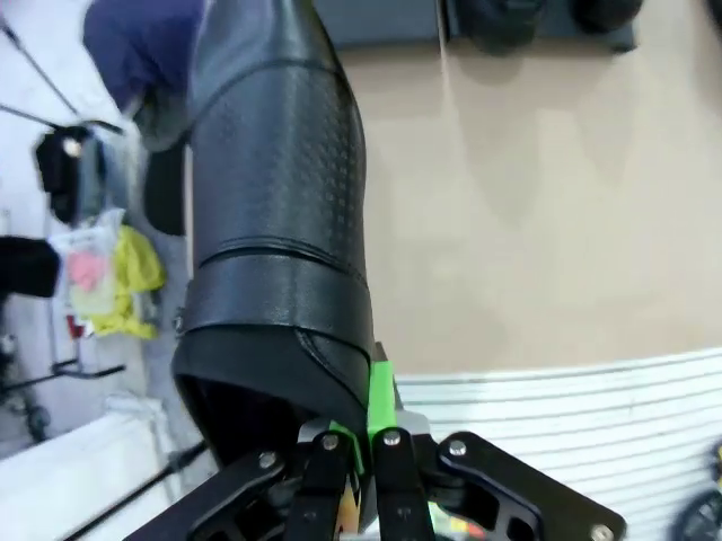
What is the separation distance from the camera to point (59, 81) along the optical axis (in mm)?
1567

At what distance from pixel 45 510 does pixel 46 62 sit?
2.244 metres

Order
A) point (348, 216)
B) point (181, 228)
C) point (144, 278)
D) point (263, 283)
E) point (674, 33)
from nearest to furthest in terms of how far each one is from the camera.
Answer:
point (263, 283)
point (348, 216)
point (674, 33)
point (181, 228)
point (144, 278)

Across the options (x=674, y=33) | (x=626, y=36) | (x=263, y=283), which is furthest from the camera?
(x=674, y=33)

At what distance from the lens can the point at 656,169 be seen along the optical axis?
381 millimetres

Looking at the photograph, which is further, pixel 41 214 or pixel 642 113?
pixel 41 214

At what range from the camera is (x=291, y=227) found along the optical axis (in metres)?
0.130

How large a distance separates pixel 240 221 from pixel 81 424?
83.55 inches

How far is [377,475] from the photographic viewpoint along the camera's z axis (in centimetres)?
9.9

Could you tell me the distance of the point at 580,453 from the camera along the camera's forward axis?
0.532m

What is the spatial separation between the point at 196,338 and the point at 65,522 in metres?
1.390

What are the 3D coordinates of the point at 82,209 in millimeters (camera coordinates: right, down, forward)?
(-1124, -271, 1352)

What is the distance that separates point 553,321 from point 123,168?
5.262 ft

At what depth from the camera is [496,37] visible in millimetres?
302

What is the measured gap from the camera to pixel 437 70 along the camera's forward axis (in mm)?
419

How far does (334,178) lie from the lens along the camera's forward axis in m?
0.141

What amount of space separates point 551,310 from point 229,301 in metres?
0.376

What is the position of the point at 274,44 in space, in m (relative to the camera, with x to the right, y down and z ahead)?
(-0.036, -0.092, 0.142)

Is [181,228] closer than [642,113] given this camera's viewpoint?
No

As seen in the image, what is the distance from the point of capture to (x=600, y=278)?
0.397m

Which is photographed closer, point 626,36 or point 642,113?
point 626,36

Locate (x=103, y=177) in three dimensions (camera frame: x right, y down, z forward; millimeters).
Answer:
(-1037, -394, 1364)

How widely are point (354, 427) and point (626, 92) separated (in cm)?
48.8
